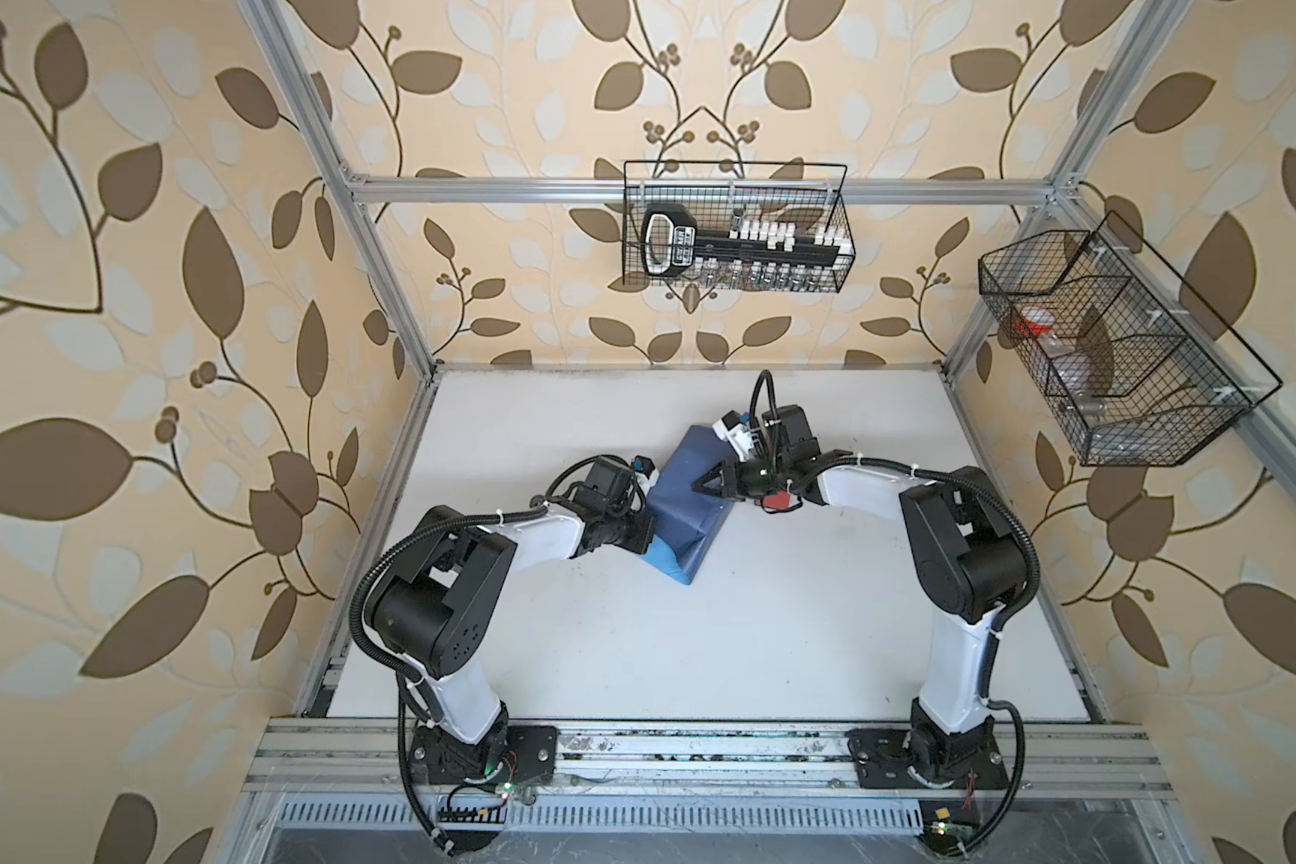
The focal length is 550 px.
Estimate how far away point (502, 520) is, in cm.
55.0
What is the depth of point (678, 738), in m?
0.774
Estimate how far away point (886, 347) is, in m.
1.225
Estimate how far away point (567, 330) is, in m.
1.188
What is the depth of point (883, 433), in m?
1.112
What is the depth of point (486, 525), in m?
0.545
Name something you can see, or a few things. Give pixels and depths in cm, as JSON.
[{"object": "aluminium front rail", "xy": [754, 751], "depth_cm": 76.2}]
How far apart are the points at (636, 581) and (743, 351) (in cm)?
56.8
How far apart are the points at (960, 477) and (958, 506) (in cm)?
4.1
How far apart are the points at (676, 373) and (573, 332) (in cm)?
24.3
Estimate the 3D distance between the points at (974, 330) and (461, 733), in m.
1.167
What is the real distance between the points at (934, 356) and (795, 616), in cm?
71.6
